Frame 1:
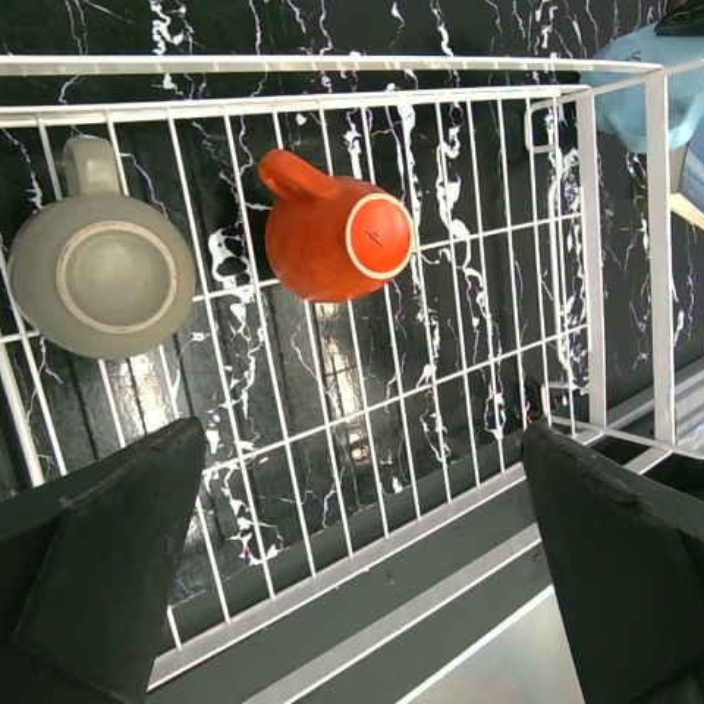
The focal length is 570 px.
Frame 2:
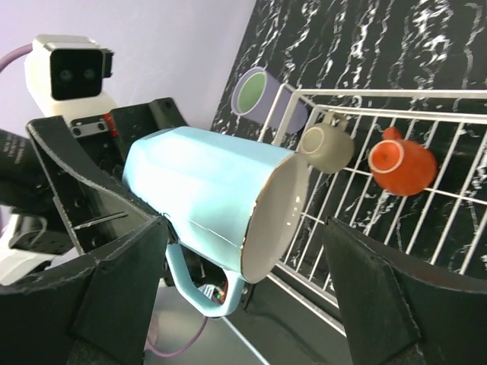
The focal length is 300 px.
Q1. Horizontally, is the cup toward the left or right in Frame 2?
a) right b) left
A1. a

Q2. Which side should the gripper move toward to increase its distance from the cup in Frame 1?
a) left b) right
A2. b

